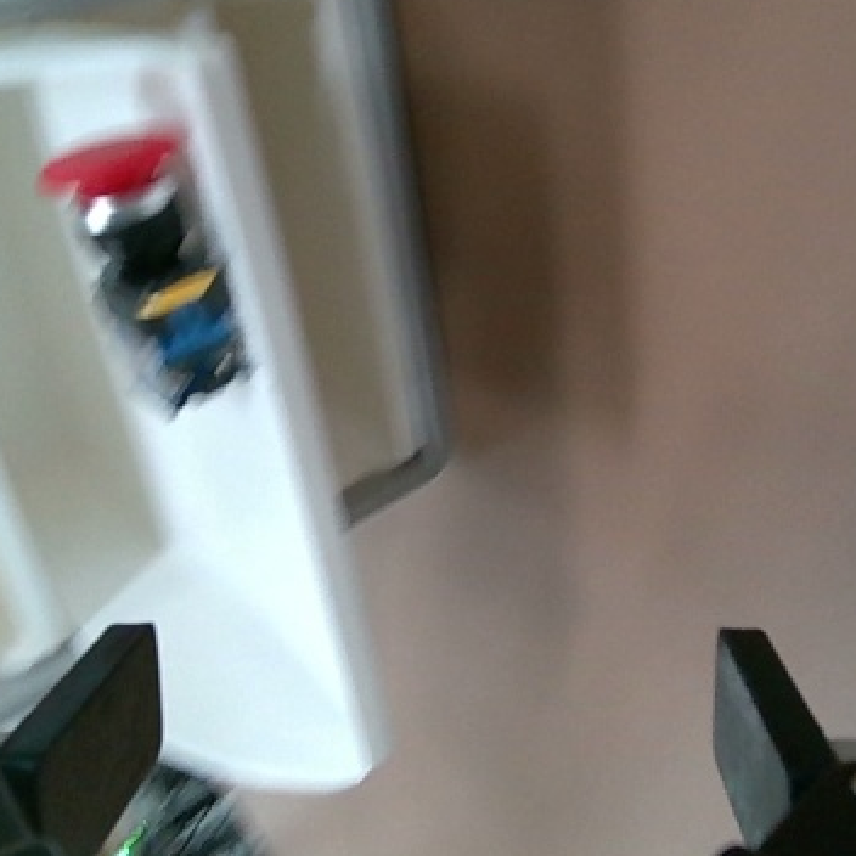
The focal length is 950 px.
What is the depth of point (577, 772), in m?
0.539
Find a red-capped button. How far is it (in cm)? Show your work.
Location: (113, 166)
Endpoints: (39, 185), (177, 152)
Size in the image = √((177 - 39)² + (185 - 152)²) = 142 px
True size ≈ 3.9 cm
Distance = focal length · true size / size in the image = 950 · 3.9 / 142 = 26.1 cm
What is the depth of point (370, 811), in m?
0.879
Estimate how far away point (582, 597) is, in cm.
47.0
